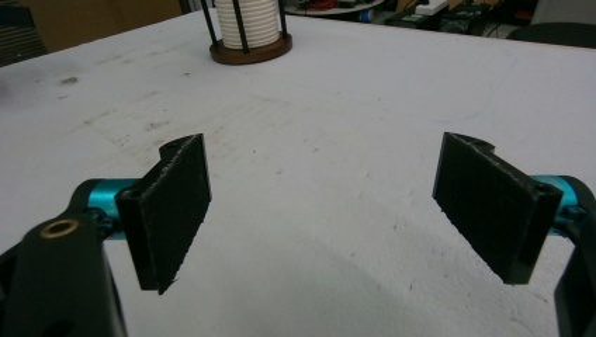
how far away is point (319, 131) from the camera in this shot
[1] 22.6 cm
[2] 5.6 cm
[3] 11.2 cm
1

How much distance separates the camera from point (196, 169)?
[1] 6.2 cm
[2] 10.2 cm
2

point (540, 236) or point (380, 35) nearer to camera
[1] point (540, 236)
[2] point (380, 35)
1

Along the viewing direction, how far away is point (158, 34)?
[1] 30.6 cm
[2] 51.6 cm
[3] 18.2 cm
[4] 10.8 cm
2

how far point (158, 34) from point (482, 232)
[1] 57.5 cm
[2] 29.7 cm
1

